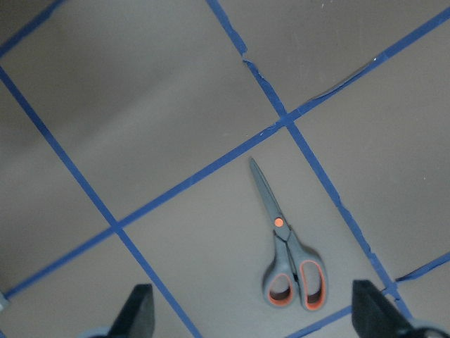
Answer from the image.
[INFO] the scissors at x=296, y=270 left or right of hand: right
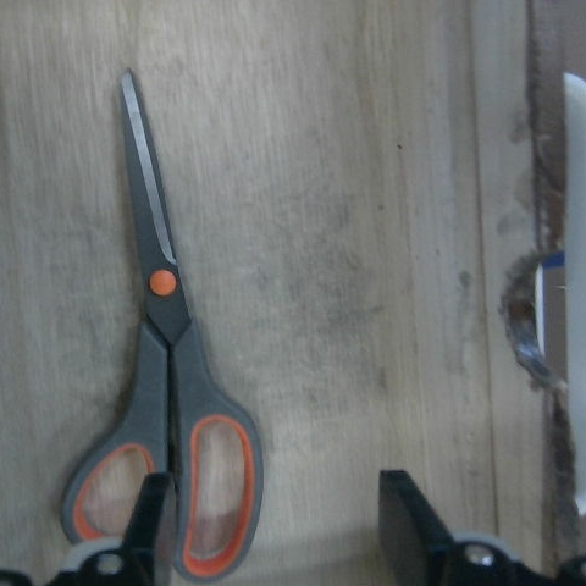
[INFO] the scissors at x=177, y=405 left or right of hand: left
